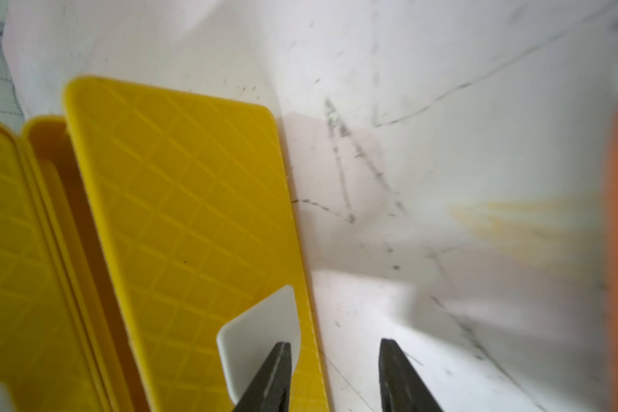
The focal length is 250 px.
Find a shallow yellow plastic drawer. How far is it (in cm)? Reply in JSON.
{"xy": [182, 197], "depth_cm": 8.4}
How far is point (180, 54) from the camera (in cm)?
15.4
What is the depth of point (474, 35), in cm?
7.3
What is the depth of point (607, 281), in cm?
6.7
